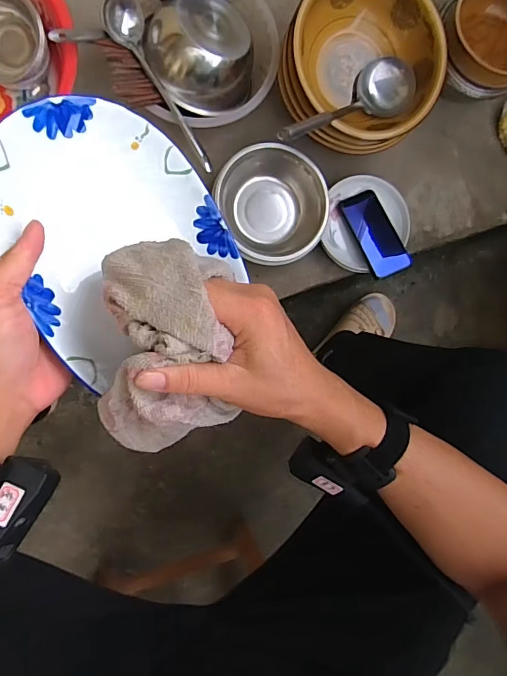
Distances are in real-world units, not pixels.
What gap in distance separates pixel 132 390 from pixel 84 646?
1.060ft

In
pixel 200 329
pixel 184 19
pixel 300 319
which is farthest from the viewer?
pixel 300 319

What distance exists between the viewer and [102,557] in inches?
32.62

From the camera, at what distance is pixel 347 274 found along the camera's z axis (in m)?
0.862

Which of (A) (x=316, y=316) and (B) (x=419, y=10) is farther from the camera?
(A) (x=316, y=316)

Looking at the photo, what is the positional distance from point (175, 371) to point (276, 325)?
0.073 metres

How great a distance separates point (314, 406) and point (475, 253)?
834 millimetres

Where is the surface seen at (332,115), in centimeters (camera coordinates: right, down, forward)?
(12.0, -33.7, 67.8)

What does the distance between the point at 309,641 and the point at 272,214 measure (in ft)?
2.137

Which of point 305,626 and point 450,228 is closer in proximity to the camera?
point 305,626

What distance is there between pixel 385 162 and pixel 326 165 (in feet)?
0.557

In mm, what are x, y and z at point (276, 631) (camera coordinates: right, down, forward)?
(25, 313, 476)

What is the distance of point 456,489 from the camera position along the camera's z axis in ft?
1.102

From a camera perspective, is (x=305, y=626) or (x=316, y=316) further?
(x=316, y=316)

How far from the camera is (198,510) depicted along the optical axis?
0.875 metres

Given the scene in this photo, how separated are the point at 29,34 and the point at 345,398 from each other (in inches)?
29.36

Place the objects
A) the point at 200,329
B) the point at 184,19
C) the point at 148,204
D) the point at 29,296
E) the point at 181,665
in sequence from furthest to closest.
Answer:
the point at 184,19 → the point at 181,665 → the point at 148,204 → the point at 29,296 → the point at 200,329

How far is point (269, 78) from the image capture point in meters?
0.742

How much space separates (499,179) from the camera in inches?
36.04

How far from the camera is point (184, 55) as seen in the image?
2.283 ft

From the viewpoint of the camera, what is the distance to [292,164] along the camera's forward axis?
73.2cm

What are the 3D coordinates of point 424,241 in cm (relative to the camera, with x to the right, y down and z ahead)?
(33.7, -19.1, 88.1)

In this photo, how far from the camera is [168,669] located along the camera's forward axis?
0.460 m
